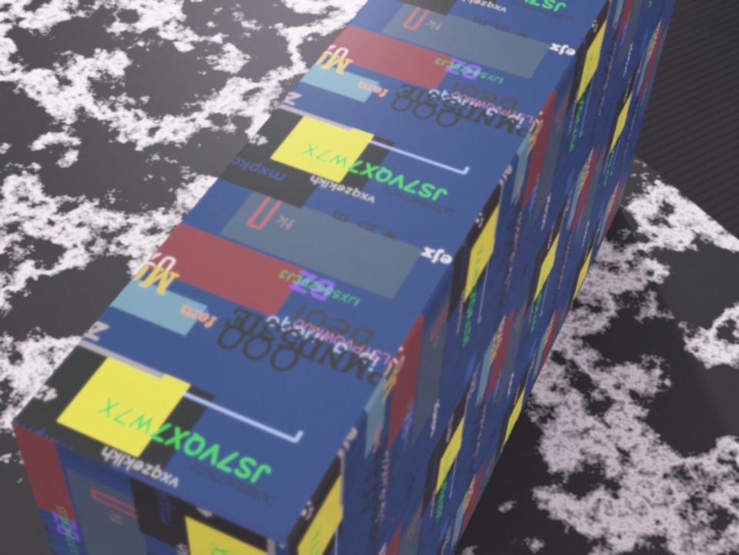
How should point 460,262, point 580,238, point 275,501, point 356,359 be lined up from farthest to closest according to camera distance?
point 580,238 → point 460,262 → point 356,359 → point 275,501

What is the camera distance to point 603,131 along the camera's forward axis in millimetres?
378

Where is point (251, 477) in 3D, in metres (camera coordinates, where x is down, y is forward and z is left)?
(0.034, 0.201, 0.020)

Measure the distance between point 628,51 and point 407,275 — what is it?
16.8cm

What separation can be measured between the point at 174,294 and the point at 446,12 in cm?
11.3

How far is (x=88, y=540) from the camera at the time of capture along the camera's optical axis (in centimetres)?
22.8

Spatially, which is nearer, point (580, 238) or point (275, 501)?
point (275, 501)

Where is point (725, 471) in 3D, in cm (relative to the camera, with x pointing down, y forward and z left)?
(7.0, 42.5, -12.9)

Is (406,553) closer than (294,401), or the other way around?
(294,401)

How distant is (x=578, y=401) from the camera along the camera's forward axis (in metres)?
0.444

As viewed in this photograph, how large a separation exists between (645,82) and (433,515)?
20.1cm

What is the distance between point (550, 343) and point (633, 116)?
0.299 ft

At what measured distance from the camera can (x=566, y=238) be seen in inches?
15.16

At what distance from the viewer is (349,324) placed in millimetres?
225

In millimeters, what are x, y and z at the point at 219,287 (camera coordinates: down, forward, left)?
(2, 230, 29)

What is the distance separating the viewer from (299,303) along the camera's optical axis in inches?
8.97

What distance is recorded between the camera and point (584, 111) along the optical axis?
12.87 inches

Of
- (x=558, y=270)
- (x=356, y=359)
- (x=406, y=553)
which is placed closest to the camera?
(x=356, y=359)

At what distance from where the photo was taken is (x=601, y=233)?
48.5 centimetres

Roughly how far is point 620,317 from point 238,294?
275mm

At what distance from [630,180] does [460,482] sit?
0.223 m

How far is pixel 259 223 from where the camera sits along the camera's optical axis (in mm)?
242
